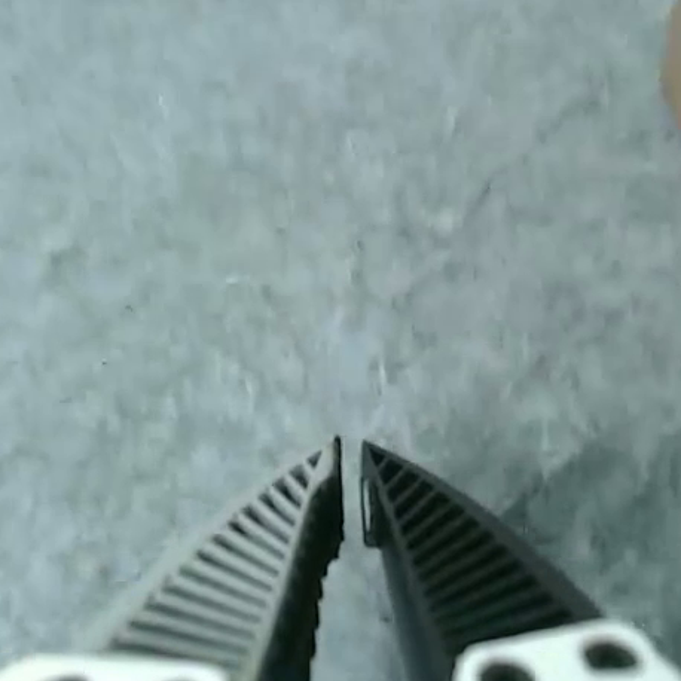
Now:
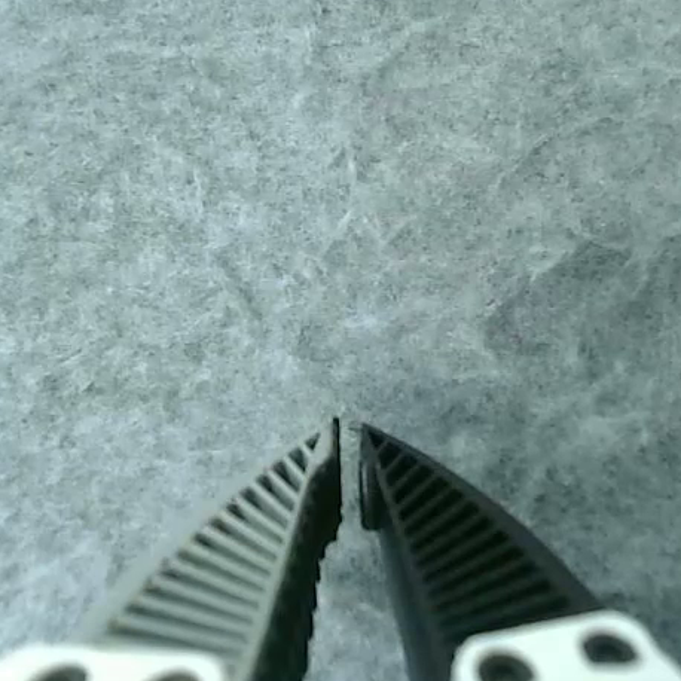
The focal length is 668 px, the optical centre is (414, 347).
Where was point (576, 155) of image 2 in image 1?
[579, 364]
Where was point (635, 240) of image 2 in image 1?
[637, 438]
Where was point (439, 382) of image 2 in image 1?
hidden
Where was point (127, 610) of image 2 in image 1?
on the gripper
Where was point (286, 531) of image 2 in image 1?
on the gripper
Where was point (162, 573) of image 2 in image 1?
on the gripper
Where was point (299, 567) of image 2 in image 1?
on the gripper
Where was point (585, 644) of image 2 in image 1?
on the gripper
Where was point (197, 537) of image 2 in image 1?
on the gripper
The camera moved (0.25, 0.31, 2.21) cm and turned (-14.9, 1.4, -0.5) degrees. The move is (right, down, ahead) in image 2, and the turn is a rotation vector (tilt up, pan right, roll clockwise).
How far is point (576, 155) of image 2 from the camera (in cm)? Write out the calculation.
Same point in image 1: (579, 364)
Lens distortion: small
Without the rotation = (579, 364) rotated by (14.9, -1.4, 0.5) degrees = (567, 189)
Disparity in y = 189 - 155 = 34 px
Pixels from centre = 189 - 347 = -158 px
Depth = (focal length · move down - pixels from centre · move ahead) / disparity = (668 · 0.31 - (-158) · 2.21) / 34 = (207.08 - (-349.18)) / 34 = 556.26 / 34 = 16.4 cm
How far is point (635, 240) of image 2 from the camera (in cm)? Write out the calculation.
Same point in image 1: (637, 438)
Lens distortion: small
Without the rotation = (637, 438) rotated by (14.9, -1.4, 0.5) degrees = (619, 265)
Disparity in y = 265 - 240 = 25 px
Pixels from centre = 265 - 347 = -82 px
Depth = (focal length · move down - pixels from centre · move ahead) / disparity = (668 · 0.31 - (-82) · 2.21) / 25 = (207.08 - (-181.22)) / 25 = 388.3 / 25 = 15.5 cm
